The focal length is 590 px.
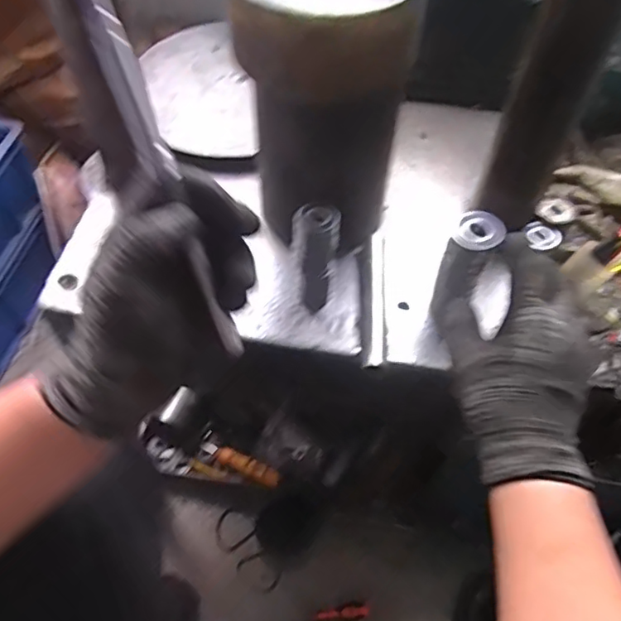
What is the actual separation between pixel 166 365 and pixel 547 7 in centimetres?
37.3

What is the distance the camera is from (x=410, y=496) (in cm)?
85.4

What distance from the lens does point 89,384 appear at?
1.048 ft

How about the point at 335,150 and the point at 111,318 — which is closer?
the point at 111,318

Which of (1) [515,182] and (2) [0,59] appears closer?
(1) [515,182]

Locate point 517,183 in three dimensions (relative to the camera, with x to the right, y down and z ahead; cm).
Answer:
(18.9, -11.6, 53.8)

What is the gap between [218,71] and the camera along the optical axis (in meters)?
0.735

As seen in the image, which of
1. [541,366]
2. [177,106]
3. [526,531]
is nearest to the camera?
[526,531]

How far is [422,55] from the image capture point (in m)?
0.778

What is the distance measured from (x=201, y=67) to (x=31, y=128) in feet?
1.519

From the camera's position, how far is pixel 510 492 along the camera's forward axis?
1.201 ft

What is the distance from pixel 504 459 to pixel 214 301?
209 mm

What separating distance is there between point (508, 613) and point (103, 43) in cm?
37.7

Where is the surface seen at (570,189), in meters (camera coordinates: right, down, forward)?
(0.328, -0.153, 0.744)

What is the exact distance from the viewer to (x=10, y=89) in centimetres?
106.9

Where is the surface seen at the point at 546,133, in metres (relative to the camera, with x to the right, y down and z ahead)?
(0.201, -0.151, 0.503)

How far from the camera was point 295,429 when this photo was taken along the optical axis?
2.823 feet

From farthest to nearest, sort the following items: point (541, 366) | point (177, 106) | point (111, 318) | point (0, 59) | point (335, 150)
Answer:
point (0, 59)
point (177, 106)
point (335, 150)
point (541, 366)
point (111, 318)

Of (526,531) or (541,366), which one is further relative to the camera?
(541,366)

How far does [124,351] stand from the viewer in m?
0.317

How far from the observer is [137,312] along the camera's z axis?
1.020 feet

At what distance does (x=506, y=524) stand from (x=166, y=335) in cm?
23.4

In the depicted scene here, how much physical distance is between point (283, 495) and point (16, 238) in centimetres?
60.7
